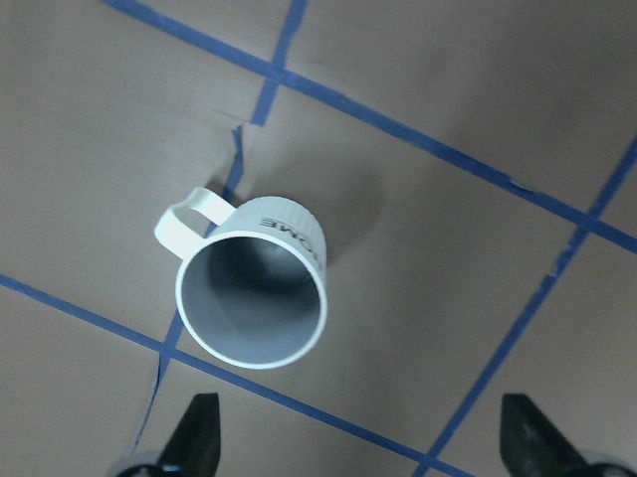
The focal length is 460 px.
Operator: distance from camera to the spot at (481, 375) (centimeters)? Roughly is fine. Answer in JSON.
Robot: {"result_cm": 38}
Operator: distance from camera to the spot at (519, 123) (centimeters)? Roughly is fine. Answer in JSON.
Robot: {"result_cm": 31}
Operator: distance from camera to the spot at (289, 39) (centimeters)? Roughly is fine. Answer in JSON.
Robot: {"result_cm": 30}
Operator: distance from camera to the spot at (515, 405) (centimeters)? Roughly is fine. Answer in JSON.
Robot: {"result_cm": 14}
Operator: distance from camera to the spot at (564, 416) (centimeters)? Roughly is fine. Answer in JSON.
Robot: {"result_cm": 38}
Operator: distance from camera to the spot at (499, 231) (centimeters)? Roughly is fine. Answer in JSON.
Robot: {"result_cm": 34}
